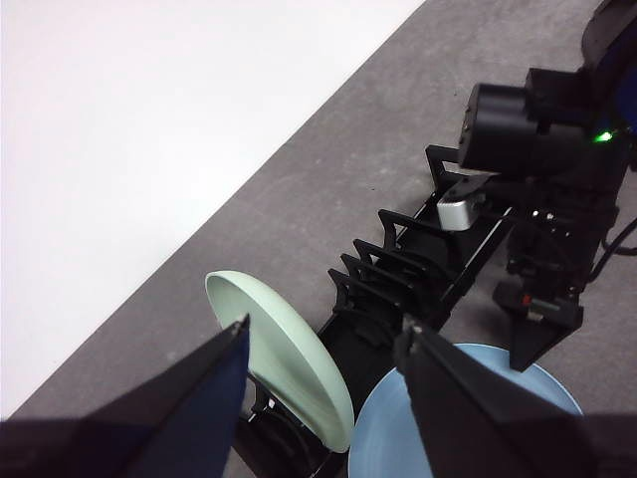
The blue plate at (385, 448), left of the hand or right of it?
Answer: Right.
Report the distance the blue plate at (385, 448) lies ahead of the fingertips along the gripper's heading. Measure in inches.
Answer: About 8.6 inches.
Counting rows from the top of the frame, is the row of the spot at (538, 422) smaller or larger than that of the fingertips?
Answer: Larger.
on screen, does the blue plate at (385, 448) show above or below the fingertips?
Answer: Below.
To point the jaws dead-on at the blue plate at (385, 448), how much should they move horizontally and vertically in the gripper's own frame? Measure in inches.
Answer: 2.2 inches right and 10.4 inches down.
